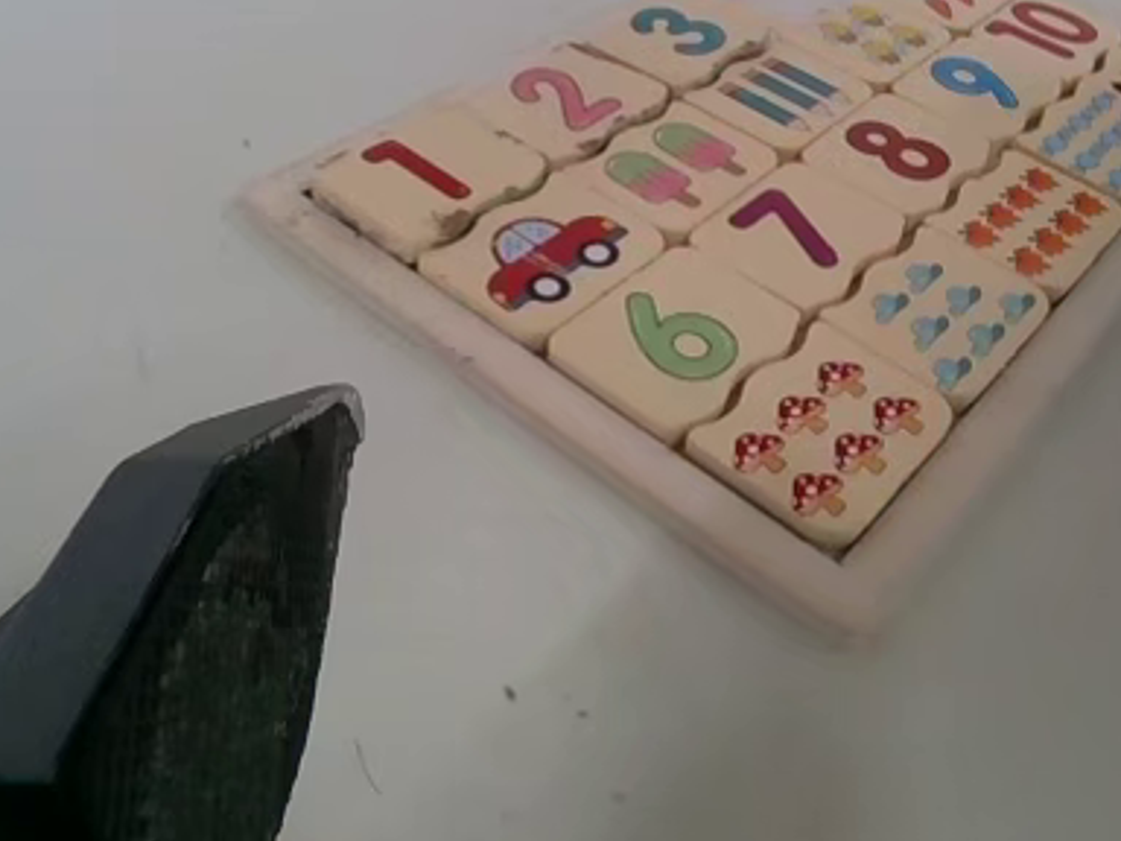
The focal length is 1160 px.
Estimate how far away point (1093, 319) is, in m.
0.20
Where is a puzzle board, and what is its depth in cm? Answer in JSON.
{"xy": [780, 240], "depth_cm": 20.2}
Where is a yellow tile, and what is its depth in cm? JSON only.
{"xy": [556, 249], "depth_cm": 19.3}
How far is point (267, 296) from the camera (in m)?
0.18
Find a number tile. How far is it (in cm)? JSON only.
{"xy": [827, 433], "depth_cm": 17.0}
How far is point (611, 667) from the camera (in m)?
0.14
